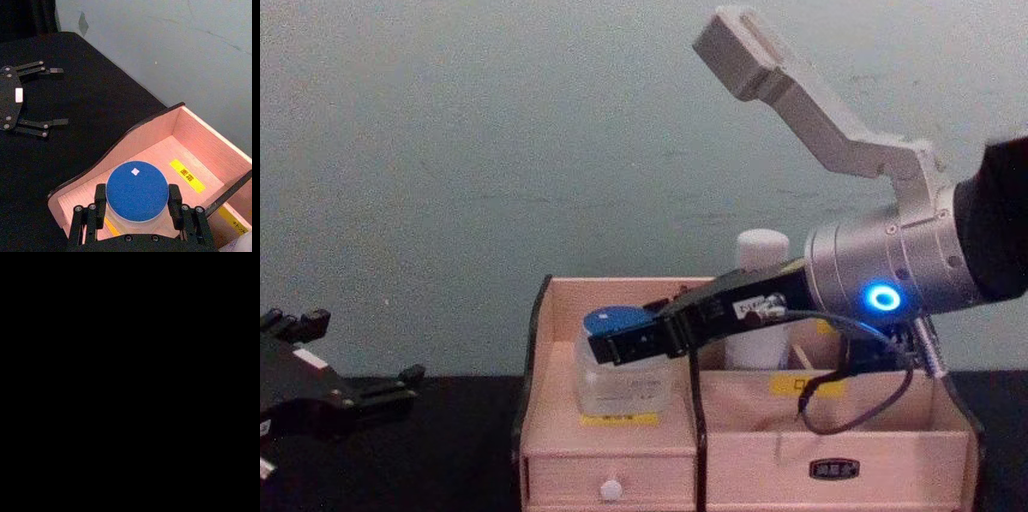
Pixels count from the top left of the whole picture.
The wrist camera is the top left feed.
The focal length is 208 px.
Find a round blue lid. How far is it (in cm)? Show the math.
Pixel: (137, 193)
Opposite edges: (106, 191), (168, 191)
Apparent size = 168 − 106 = 62 px
Physical size ≈ 4.6 cm
Depth = focal length × physical size / apparent size = 208 × 4.6 / 62 = 15.4 cm
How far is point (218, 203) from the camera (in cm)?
17.8
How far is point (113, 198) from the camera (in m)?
0.152
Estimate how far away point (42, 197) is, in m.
0.304
